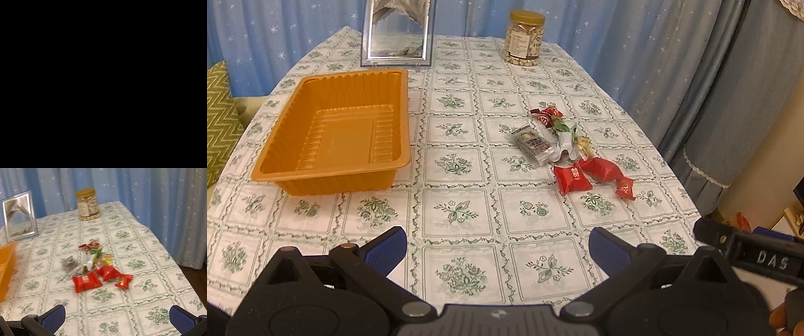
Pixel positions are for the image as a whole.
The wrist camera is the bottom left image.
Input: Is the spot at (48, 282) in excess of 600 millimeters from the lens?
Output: No
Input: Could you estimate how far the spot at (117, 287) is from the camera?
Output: Roughly 37 centimeters.
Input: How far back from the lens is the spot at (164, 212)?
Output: Roughly 102 centimeters.
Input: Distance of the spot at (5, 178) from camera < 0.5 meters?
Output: No
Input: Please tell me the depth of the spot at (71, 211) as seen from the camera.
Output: It's roughly 95 centimeters from the lens.
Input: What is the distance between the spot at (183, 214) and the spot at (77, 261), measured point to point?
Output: My estimate is 104 centimeters.
